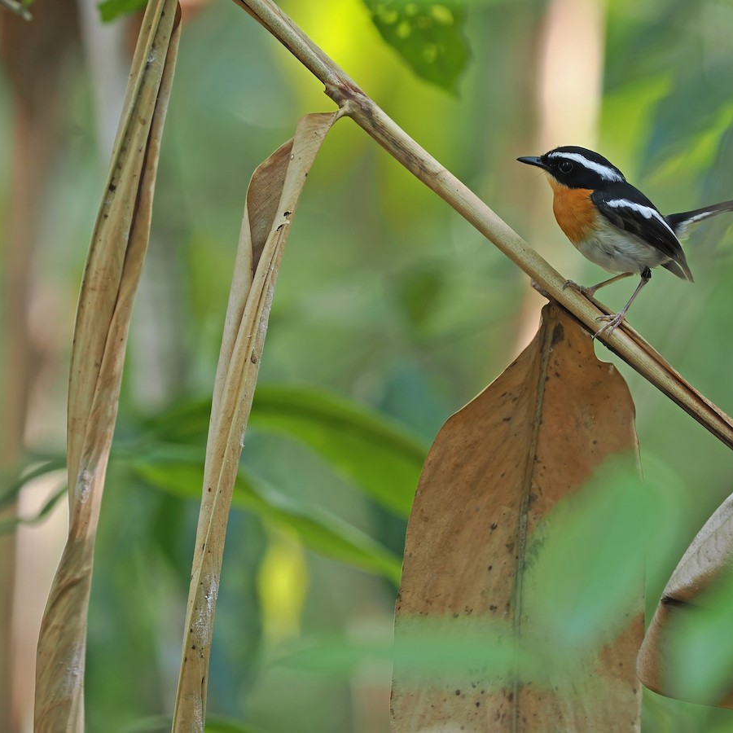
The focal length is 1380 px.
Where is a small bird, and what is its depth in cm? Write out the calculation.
Position in the image: (616, 220)
Edges: (527, 155), (691, 273)
Size in the image = sqrt((691 - 527)^2 + (273 - 155)^2) = 202 px
Real size: about 8.7 cm
Depth = focal length * real size / size in the image = 1380 * 8.7 / 202 = 59.4 cm
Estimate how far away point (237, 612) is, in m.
0.629
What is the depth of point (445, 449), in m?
0.394
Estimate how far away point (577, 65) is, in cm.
67.3
